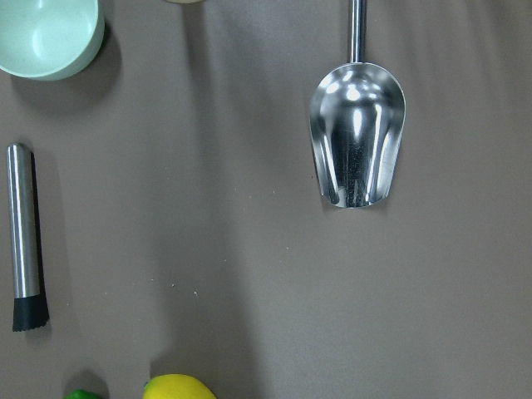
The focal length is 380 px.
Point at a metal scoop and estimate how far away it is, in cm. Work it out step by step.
Location: (357, 103)
Opposite edges: (310, 103), (404, 103)
Size in pixels = 404 − 310 = 94 px
Real size ≈ 9.4 cm
Depth = focal length × real size ÷ size in pixels = 380 × 9.4 ÷ 94 = 38.0 cm
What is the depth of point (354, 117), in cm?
39.5
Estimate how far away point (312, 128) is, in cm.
40.5
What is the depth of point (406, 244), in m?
0.42
